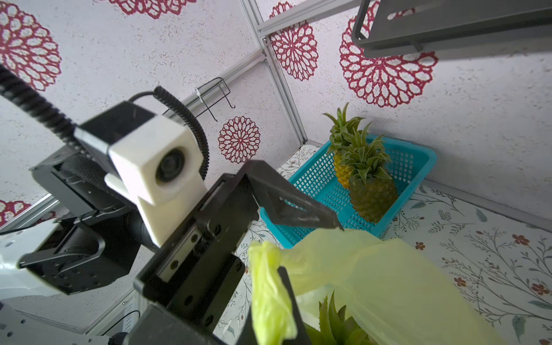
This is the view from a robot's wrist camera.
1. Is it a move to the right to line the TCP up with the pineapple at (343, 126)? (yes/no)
Yes
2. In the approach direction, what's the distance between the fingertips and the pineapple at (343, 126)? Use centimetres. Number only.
37.6
